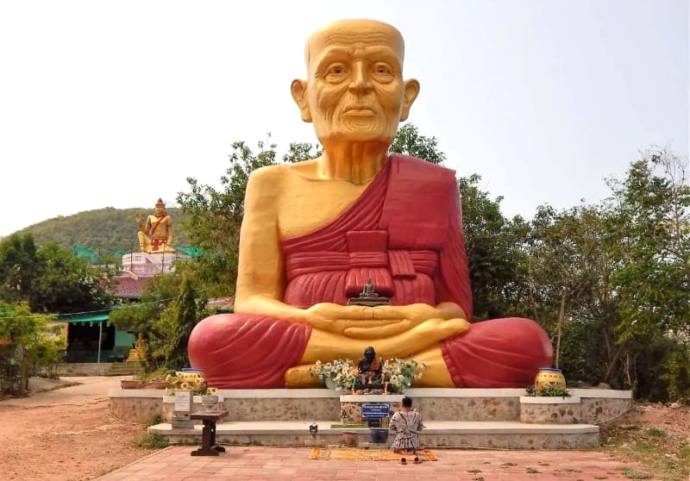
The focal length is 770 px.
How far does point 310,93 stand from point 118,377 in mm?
15316

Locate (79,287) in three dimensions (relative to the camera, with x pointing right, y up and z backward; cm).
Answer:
(-1010, -179, -2922)

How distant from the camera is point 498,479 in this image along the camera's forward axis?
615 centimetres

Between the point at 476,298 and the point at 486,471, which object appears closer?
the point at 486,471

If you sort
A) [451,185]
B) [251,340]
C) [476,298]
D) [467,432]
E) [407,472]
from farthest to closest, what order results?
1. [476,298]
2. [451,185]
3. [251,340]
4. [467,432]
5. [407,472]

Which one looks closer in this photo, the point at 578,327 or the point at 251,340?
the point at 251,340

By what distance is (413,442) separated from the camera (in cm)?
729

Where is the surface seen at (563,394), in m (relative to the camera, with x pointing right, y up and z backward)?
(2.59, -1.82, -9.09)

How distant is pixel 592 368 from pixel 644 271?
16.1ft

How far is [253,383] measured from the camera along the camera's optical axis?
32.4ft

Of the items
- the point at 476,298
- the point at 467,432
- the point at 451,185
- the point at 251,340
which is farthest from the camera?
the point at 476,298

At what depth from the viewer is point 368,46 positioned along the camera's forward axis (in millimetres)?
11023

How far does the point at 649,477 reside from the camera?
6.32 metres

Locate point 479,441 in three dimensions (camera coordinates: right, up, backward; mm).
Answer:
(1459, -2177, -8297)

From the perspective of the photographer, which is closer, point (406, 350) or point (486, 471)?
point (486, 471)

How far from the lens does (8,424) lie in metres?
10.5

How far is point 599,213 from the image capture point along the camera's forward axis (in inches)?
667

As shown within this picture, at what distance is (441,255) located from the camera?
37.6 feet

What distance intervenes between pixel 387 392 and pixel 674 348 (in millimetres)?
9320

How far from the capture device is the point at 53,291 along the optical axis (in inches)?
1118

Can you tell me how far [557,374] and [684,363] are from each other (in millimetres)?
4677

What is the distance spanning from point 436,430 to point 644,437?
8.73 feet

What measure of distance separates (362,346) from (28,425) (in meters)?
4.69
